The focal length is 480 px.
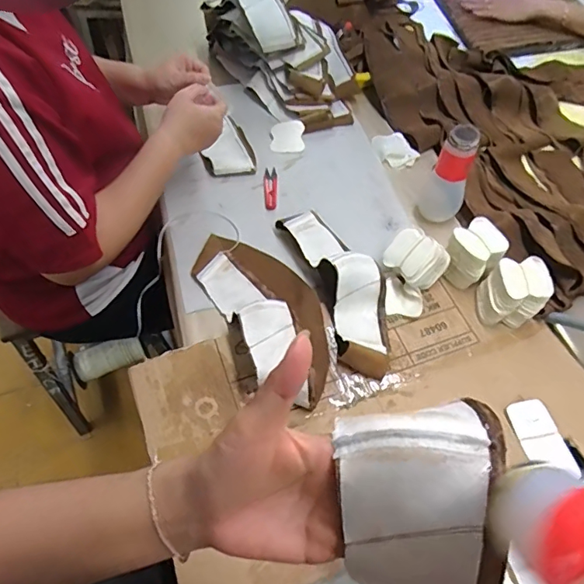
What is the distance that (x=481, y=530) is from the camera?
23.6 cm

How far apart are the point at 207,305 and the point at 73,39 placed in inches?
18.88

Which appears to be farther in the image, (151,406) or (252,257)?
(252,257)

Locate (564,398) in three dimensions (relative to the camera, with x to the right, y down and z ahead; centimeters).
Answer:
(36.5, 14.3, 64.3)

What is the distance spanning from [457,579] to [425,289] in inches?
20.92

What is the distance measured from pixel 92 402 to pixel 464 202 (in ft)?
3.633

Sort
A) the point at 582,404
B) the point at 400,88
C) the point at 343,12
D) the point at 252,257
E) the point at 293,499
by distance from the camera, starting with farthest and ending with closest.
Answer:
the point at 343,12
the point at 400,88
the point at 252,257
the point at 582,404
the point at 293,499

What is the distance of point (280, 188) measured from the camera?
33.74 inches

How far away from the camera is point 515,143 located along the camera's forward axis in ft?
2.954

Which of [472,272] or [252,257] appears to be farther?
[252,257]

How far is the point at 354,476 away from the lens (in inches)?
9.69

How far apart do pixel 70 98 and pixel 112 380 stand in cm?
92.1

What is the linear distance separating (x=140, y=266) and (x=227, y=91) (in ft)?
1.318

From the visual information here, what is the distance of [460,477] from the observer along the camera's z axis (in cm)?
23.8

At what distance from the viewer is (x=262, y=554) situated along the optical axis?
26.8 cm

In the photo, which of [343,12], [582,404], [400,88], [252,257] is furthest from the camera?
[343,12]

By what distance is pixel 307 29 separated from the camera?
927mm

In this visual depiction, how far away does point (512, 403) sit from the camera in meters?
0.636

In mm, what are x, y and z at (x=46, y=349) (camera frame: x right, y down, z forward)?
(-583, 138, 1143)

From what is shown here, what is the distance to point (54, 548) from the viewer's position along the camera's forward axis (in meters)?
0.287

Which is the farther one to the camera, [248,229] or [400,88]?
[400,88]

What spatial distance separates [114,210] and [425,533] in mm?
596

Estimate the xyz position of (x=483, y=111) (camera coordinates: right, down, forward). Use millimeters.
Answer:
(371, -349, 931)
